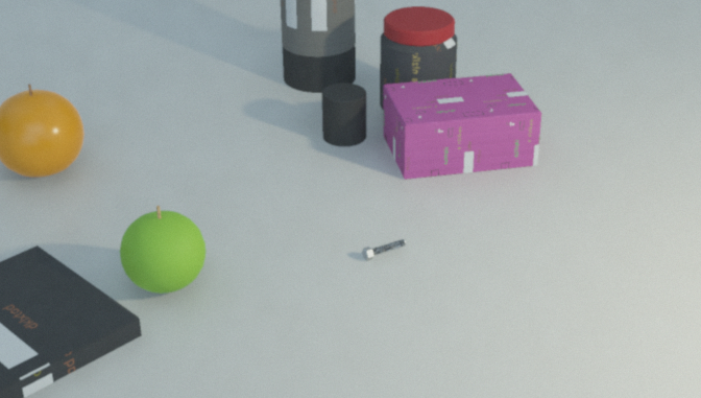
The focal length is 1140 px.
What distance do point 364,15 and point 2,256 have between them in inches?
23.44

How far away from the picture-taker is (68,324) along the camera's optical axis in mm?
805

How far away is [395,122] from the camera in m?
1.023

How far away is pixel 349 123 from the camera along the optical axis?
3.466 ft

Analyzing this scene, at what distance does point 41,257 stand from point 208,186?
178 mm

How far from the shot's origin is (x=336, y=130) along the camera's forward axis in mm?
1060

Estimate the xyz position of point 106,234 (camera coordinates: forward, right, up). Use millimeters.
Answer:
(939, -200, -29)

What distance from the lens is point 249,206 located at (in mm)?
976

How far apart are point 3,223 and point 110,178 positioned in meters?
0.107

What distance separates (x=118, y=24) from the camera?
133.8cm

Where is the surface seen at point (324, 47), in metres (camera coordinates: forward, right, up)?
(1.147, -0.026, 0.151)

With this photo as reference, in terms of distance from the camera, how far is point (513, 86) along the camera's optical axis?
1053 mm

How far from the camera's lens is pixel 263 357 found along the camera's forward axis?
797mm

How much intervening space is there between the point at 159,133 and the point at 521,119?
345 millimetres

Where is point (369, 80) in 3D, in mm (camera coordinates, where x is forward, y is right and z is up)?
(1196, 20, 123)

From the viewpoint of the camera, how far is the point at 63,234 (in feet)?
3.082

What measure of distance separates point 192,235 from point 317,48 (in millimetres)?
359
